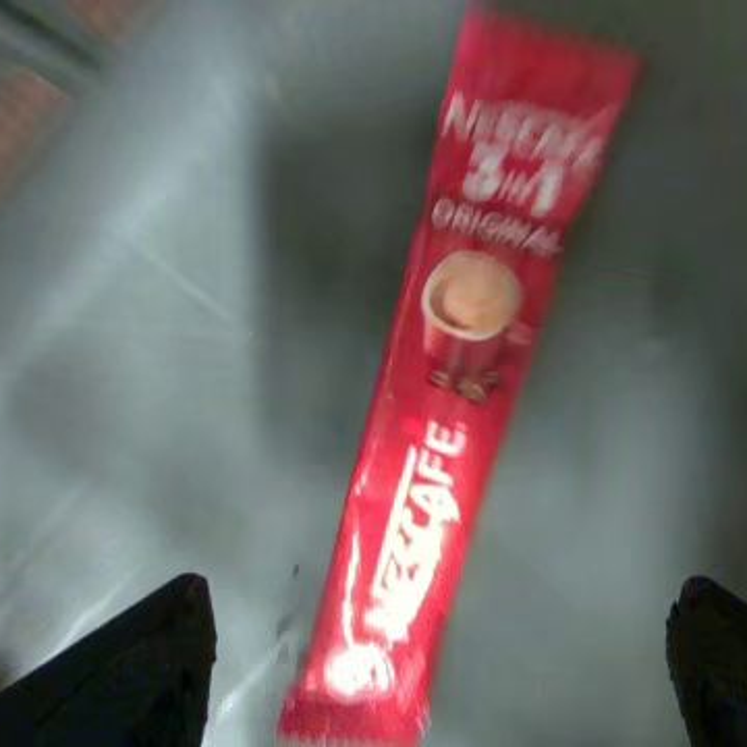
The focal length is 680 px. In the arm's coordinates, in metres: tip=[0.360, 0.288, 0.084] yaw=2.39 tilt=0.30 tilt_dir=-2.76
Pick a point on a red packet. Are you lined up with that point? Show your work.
Red packet: pixel (540, 84)
Spot straight below the gripper: (401, 489)
Error right in the picture ≈ 0.028 m
Error up in the picture ≈ 0.084 m
Picture right, in the arm's axes = (cos(yaw), sin(yaw)) = (cos(2.39), sin(2.39)) = (-0.731, 0.683)
Picture up, in the arm's axes = (-sin(yaw), cos(yaw)) = (-0.683, -0.731)
Move = error right × picture right + error up × picture up = 0.028 × (-0.731, 0.683) + 0.084 × (-0.683, -0.731) = (-0.078, -0.042) m
Goal = tip + move = (0.360, 0.288) + (-0.078, -0.042) = (0.282, 0.246) m
Length of the move = √((-0.078)² + (-0.042)²) = 0.089 m
Lined up (within 0.02 m)? 0.089 ≥ 0.02, so no
